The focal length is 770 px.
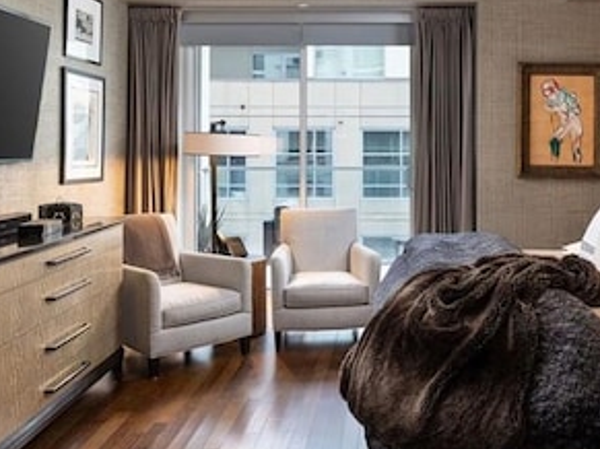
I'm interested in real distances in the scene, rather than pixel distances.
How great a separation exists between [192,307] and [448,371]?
2.38m

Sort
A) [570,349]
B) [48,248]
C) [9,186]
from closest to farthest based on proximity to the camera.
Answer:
[570,349] < [48,248] < [9,186]

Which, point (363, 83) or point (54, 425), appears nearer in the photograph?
point (54, 425)

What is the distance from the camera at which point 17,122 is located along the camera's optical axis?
165 inches

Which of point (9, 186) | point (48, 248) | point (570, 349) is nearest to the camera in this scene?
point (570, 349)

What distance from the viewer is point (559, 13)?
5.39 m

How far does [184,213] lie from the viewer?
638 centimetres

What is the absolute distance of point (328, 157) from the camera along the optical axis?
20.5 feet

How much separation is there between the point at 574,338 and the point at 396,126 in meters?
3.71

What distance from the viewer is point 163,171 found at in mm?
5996

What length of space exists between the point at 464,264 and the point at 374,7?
2.99 m

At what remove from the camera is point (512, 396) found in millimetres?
2576

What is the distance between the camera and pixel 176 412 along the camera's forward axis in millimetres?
4064

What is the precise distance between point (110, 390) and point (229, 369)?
2.18 ft

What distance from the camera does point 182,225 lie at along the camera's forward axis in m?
6.39

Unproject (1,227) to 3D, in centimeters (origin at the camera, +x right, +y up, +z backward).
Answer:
(-130, 0, -362)

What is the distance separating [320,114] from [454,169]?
1.22 m

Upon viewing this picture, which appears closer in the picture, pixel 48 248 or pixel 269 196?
pixel 48 248

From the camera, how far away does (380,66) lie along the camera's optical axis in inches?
239

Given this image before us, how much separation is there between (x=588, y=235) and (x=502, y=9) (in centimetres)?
221

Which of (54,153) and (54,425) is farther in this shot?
(54,153)

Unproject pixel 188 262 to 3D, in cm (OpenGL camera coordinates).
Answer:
(-70, -24, -520)

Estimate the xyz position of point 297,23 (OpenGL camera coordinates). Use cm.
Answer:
(-1, 161, -611)
